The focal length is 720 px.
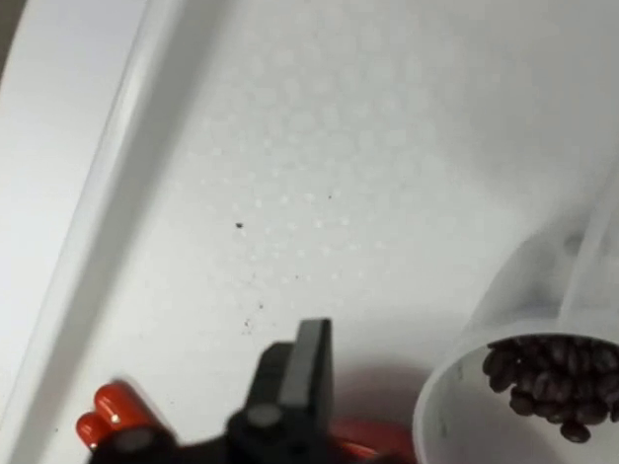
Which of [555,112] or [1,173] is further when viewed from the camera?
[1,173]

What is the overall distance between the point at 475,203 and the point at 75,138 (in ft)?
0.588

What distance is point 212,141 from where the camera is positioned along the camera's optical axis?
0.302m

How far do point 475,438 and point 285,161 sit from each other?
0.426 ft

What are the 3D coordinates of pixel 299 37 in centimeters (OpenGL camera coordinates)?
(-0.3, 7.1, -26.8)

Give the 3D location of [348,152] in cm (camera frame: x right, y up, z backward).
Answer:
(1.6, 3.1, -28.0)

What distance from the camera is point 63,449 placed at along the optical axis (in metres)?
0.431

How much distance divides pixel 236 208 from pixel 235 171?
0.017 m

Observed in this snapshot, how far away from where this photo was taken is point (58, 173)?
346 mm

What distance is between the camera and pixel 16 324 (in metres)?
0.404

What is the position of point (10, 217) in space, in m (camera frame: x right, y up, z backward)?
(-0.144, 0.006, -0.371)

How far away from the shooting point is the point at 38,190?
35.5 cm

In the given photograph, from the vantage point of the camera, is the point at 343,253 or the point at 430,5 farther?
the point at 343,253

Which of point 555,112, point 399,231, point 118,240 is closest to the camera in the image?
point 555,112

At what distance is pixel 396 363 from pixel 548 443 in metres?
0.073

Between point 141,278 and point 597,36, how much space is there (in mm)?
225

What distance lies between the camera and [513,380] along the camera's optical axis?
0.258m

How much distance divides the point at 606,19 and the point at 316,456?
0.183m

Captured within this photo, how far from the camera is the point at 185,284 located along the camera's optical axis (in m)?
0.340

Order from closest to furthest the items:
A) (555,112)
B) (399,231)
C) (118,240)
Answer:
(555,112)
(399,231)
(118,240)

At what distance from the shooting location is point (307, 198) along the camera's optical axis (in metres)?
0.296

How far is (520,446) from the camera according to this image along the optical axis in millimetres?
270

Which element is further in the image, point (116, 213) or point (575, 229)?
point (116, 213)
